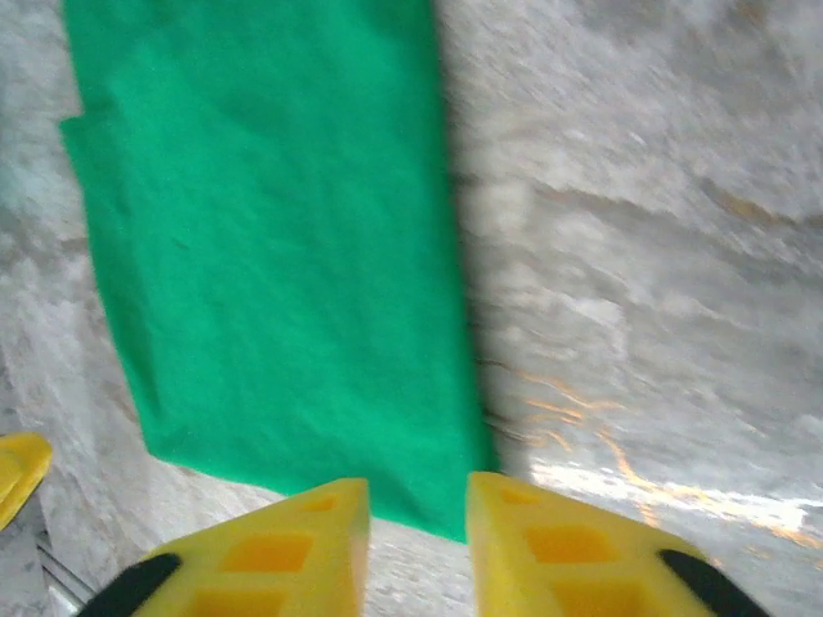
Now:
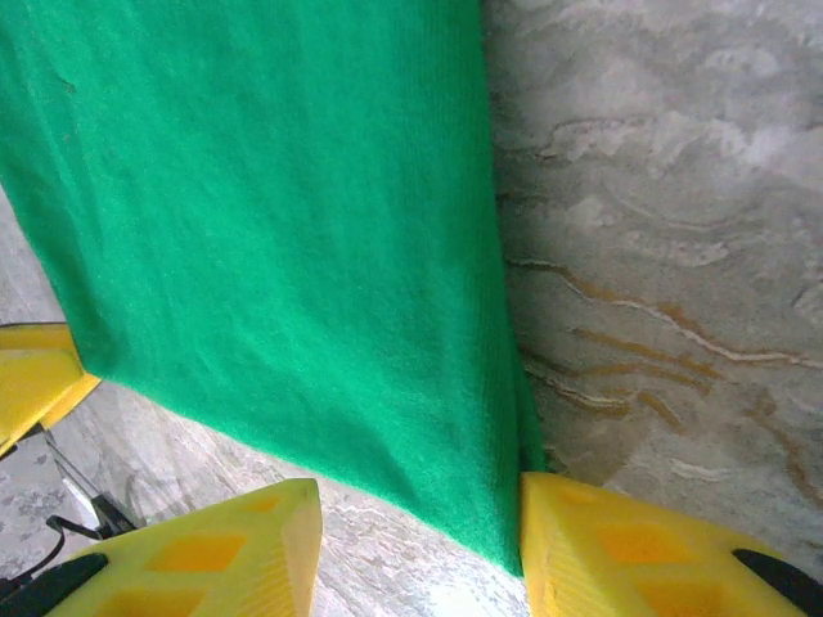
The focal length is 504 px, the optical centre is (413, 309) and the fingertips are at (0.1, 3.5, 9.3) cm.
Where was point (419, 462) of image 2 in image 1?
[426, 486]
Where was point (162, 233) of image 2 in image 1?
[245, 343]
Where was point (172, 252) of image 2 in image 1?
[253, 356]
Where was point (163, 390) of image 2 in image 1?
[223, 461]
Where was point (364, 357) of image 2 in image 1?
[390, 419]
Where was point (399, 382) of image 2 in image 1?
[413, 433]
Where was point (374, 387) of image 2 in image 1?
[395, 439]
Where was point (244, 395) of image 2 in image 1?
[297, 457]
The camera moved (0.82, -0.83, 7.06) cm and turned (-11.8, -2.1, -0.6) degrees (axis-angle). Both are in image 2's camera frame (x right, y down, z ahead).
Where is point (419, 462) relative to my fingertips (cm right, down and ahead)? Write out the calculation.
In image 1: (426, 486)
Lens distortion: small
Corrected for the turn = (426, 486) rotated by (11.8, 2.1, 0.6) degrees = (442, 376)
Parallax in y = 376 - 462 = -86 px
Pixels from centre = 376 - 309 = 67 px
Depth = (focal length * move down - pixels from centre * move ahead) / parallax = (504 * (-0.83) - 67 * 7.06) / (-86) = (-418.32 - 473.02) / (-86) = -891.34 / (-86) = 10.4 cm
Right of the camera = (x - centre x) * depth / focal length = (419 - 413) * 10.4 / 504 = 0.1 cm
Down from the camera = (y - centre y) * depth / focal length = (462 - 309) * 10.4 / 504 = 3.2 cm
From the fingertips = (right, down, depth) - fingertips = (0.1, 3.2, 10.4) - (0.1, 3.5, 9.3) = (0.0, -0.3, 1.1) cm
If I closed now, would that point be between the fingertips? maybe
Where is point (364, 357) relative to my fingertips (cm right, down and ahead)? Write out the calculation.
In image 1: (390, 419)
Lens distortion: small
Corrected for the turn = (390, 419) rotated by (11.8, 2.1, 0.6) degrees = (408, 313)
Parallax in x = 408 - 364 = 44 px
Pixels from centre = 408 - 413 = -5 px
Depth = (focal length * move right - pixels from centre * move ahead) / parallax = (504 * 0.82 - (-5) * 7.06) / 44 = (413.28 - (-35.3)) / 44 = 448.58 / 44 = 10.2 cm
Right of the camera = (x - centre x) * depth / focal length = (364 - 413) * 10.2 / 504 = -1.0 cm
Down from the camera = (y - centre y) * depth / focal length = (357 - 309) * 10.2 / 504 = 1.0 cm
From the fingertips = (right, down, depth) - fingertips = (-1.0, 1.0, 10.2) - (0.1, 3.5, 9.3) = (-1.1, -2.5, 0.9) cm
If I closed now, would that point be between the fingertips? no
